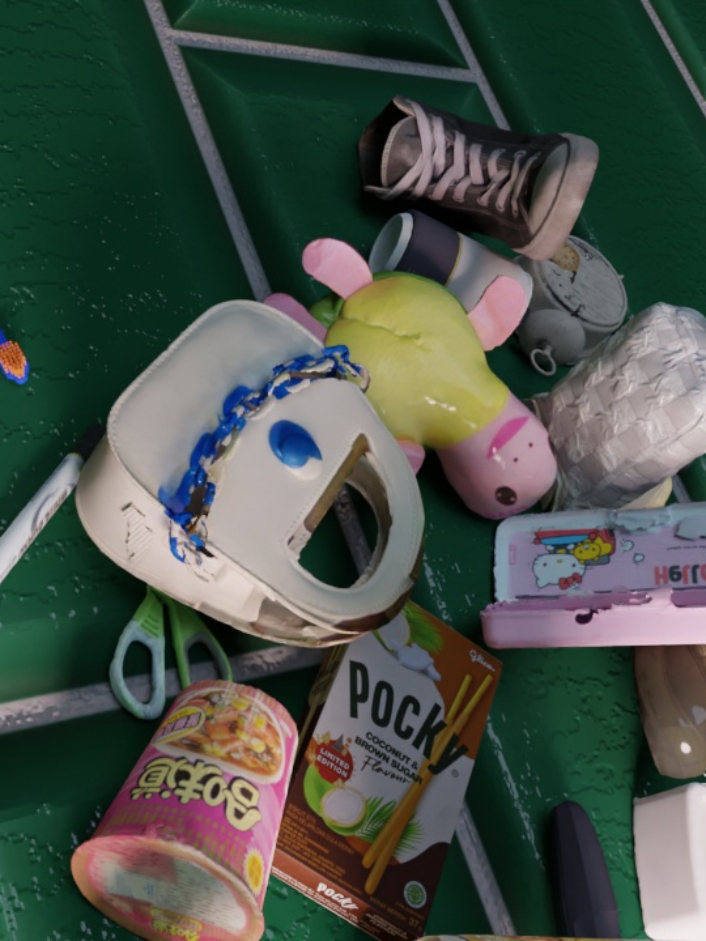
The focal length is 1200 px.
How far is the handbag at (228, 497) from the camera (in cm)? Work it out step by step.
Opposite edges: (111, 408), (422, 565)
True size parallel to the image plane: about 20.0 cm
Size in the image = sqrt((422 - 111)^2 + (565 - 408)^2) = 348 px
Distance from the camera = focal length * true size / size in the image = 1200 * 20.0 / 348 = 69.0 cm
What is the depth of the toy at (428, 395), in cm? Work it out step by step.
Opposite edges: (309, 243), (541, 499)
True size parallel to the image plane: about 23.6 cm
Size in the image = sqrt((541 - 309)^2 + (499 - 243)^2) = 345 px
Distance from the camera = focal length * true size / size in the image = 1200 * 23.6 / 345 = 82.1 cm
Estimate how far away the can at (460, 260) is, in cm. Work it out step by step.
Opposite edges: (377, 236), (531, 296)
True size parallel to the image plane: about 12.6 cm
Size in the image = sqrt((531 - 377)^2 + (296 - 236)^2) = 165 px
Distance from the camera = focal length * true size / size in the image = 1200 * 12.6 / 165 = 91.6 cm
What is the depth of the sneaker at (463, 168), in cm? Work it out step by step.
Opposite edges: (369, 122), (583, 207)
True size parallel to the image plane: about 17.1 cm
Size in the image = sqrt((583 - 369)^2 + (207 - 122)^2) = 230 px
Distance from the camera = focal length * true size / size in the image = 1200 * 17.1 / 230 = 89.2 cm
